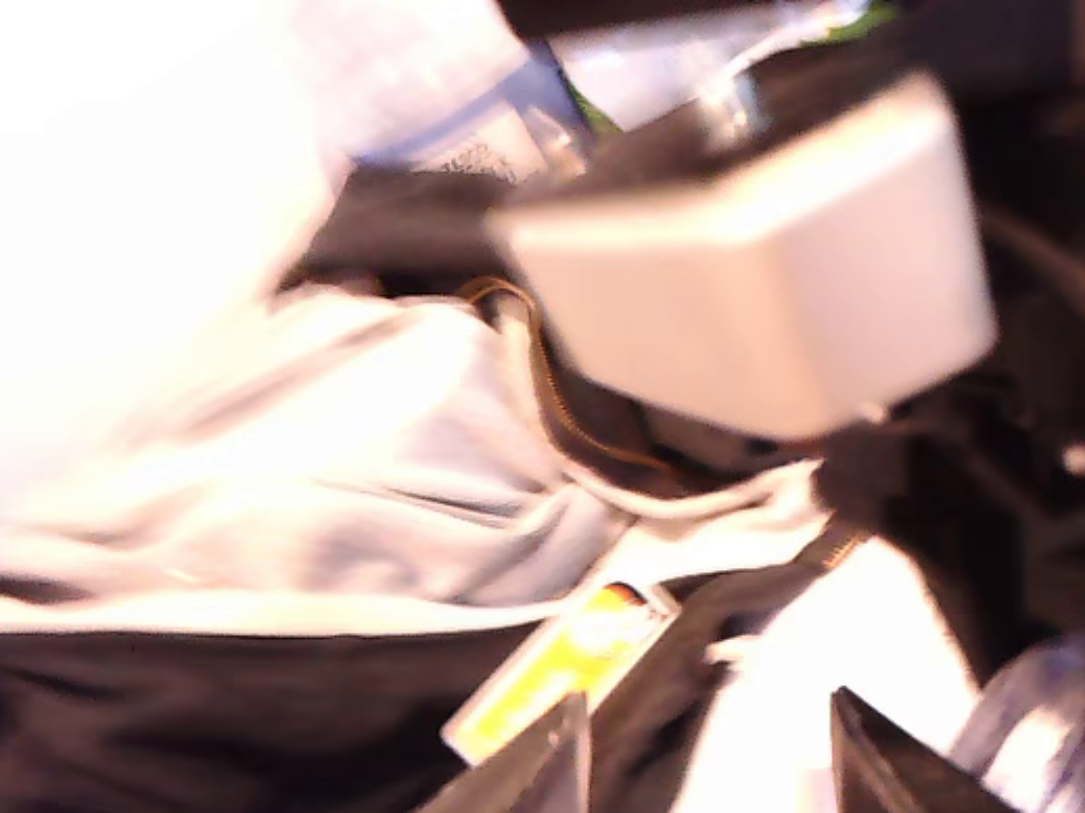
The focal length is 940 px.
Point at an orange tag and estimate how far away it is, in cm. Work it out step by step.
Location: (588, 648)
Opposite edges: (472, 763), (646, 589)
Span in pixels = sqrt((646 - 472)^2 + (763 - 589)^2) = 246 px
Physical span ≈ 10.0 cm
Distance from the camera = focal length * physical span / span in pixels = 940 * 10.0 / 246 = 38.2 cm
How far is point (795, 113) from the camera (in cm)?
9.8
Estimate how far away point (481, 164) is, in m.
0.514
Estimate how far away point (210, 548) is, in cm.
35.5
